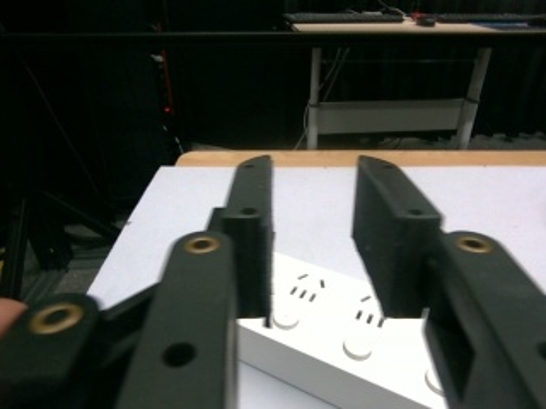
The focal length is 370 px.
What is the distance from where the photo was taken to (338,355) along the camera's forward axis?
0.632 ft

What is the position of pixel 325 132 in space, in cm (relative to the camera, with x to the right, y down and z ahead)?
(27.1, -37.6, 191.5)

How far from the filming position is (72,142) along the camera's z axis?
4.147 feet

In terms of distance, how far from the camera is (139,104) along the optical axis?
135.9cm

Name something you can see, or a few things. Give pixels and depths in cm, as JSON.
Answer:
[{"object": "power strip", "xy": [328, 333], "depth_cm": 20.5}]

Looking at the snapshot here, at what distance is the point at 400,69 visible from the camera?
206.6 cm

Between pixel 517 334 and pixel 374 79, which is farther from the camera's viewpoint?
pixel 374 79

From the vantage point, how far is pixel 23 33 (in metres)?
0.982

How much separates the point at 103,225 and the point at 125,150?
0.285 m

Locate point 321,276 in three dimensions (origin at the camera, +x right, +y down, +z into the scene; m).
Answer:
(0.033, 0.049, 0.247)

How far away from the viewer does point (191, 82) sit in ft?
6.082

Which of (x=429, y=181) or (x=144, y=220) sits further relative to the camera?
(x=429, y=181)

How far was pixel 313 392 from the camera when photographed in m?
0.200

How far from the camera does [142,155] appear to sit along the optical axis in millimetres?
1437

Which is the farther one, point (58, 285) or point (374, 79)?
point (374, 79)

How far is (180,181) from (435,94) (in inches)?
82.41

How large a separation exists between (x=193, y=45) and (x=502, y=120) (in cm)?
229.3

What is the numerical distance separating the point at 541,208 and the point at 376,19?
1113 millimetres
